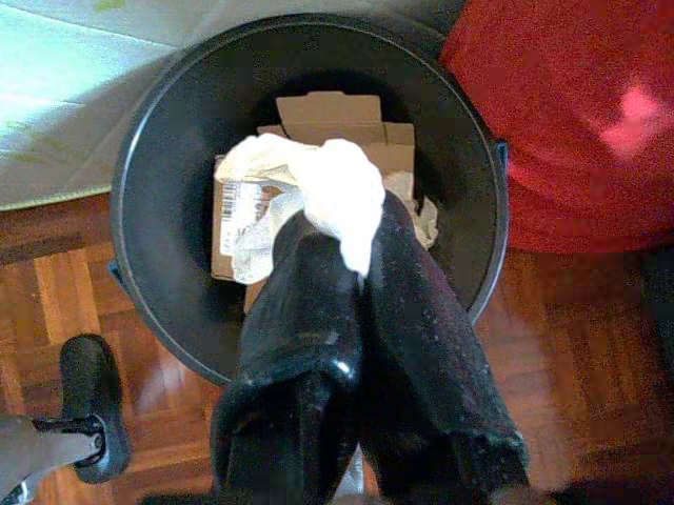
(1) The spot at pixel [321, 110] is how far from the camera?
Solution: 16.2 inches
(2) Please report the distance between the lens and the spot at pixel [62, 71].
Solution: 12.6 inches
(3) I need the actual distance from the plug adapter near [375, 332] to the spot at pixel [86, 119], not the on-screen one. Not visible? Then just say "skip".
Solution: skip
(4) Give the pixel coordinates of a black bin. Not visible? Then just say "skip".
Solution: [159, 137]
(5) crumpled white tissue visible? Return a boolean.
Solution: true
